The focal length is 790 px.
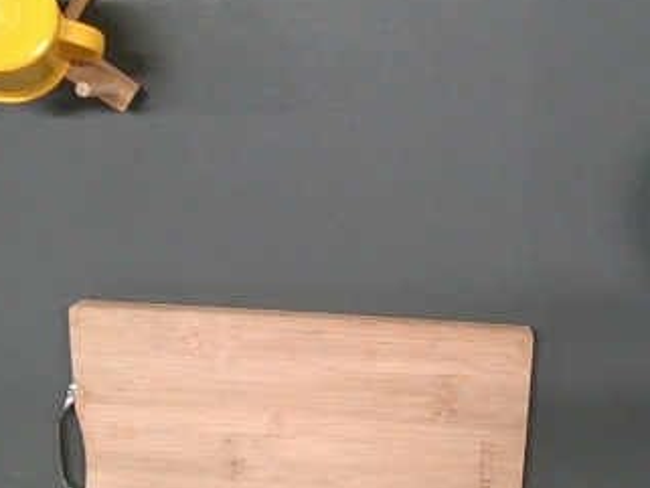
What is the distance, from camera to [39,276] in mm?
601

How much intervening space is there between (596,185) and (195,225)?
0.921ft

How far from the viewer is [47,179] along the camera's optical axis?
58.6 cm

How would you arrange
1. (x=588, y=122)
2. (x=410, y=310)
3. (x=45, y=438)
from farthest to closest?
(x=45, y=438), (x=410, y=310), (x=588, y=122)

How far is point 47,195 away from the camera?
58.8cm

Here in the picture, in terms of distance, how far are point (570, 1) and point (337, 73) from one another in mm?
160

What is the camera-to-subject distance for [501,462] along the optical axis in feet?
1.809

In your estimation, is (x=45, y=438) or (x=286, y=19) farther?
(x=45, y=438)

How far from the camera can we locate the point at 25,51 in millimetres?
466

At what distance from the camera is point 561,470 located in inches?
21.97

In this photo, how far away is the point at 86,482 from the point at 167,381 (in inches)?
4.36

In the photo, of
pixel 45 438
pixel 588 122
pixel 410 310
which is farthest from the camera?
pixel 45 438

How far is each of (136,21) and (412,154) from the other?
0.671 feet

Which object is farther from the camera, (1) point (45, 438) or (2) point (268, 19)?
(1) point (45, 438)

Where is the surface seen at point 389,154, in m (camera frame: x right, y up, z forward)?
(0.045, 0.061, 0.539)

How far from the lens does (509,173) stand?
1.729 feet

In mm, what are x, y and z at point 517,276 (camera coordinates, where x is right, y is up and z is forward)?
(135, -23, 538)

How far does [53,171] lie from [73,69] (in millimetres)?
82

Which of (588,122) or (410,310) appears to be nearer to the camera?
(588,122)

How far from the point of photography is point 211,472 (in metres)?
0.592

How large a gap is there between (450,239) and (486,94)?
0.102 meters

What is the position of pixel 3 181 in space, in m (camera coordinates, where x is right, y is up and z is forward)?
(-0.225, 0.044, 0.592)

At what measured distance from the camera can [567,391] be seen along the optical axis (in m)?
0.547
